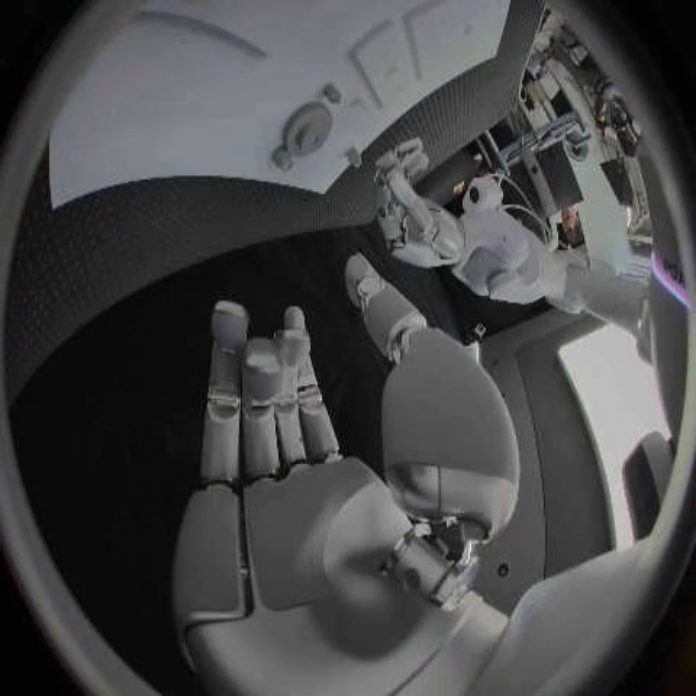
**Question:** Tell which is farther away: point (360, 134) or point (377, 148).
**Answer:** point (377, 148)

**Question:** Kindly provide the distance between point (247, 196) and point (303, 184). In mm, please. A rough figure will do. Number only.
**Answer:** 101

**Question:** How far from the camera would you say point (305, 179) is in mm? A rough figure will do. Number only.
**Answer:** 262

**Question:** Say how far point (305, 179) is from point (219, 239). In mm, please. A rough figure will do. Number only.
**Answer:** 154

